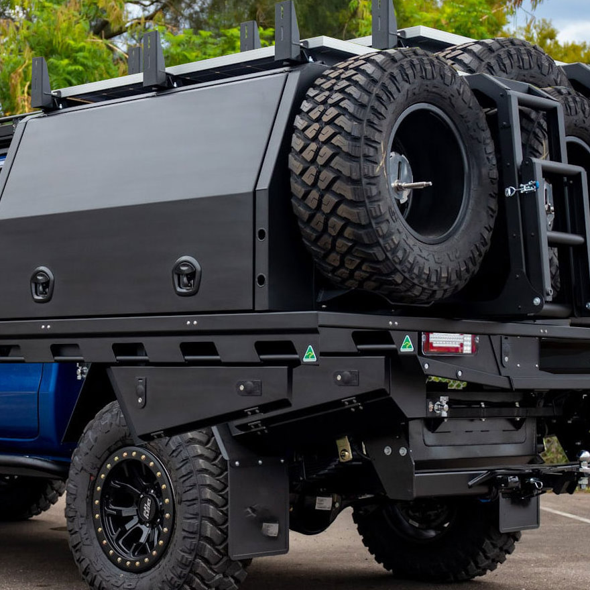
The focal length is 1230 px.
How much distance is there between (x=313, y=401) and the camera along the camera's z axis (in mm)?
4912

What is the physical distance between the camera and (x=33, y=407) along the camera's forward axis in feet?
20.9

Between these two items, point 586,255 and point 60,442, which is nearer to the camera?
point 586,255

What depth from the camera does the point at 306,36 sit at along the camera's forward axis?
19.0 m

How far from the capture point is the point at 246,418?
5154mm

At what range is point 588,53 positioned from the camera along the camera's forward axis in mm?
35467

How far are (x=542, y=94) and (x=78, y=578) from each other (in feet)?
11.7

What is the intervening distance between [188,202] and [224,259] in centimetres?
34

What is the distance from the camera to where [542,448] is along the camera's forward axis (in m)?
5.89

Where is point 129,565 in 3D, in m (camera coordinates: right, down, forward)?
(-0.75, 1.22, 5.52)

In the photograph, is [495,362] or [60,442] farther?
[60,442]

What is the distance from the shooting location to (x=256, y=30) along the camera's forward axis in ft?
19.5

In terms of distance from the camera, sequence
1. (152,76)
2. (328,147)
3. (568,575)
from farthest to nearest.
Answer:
(568,575) → (152,76) → (328,147)

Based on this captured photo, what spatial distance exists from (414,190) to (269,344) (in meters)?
0.91

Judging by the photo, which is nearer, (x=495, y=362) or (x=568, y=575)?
(x=495, y=362)

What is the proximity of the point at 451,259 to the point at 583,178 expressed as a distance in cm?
77

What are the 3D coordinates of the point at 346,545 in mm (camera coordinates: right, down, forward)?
(352, 1694, 8287)

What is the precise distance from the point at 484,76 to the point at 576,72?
2.77ft

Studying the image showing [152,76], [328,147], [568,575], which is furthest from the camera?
[568,575]

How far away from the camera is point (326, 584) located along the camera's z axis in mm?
6694

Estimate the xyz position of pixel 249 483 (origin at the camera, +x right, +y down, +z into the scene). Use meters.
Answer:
(-0.20, 0.82, 5.30)

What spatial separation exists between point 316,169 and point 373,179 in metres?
0.24

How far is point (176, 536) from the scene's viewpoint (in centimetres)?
530
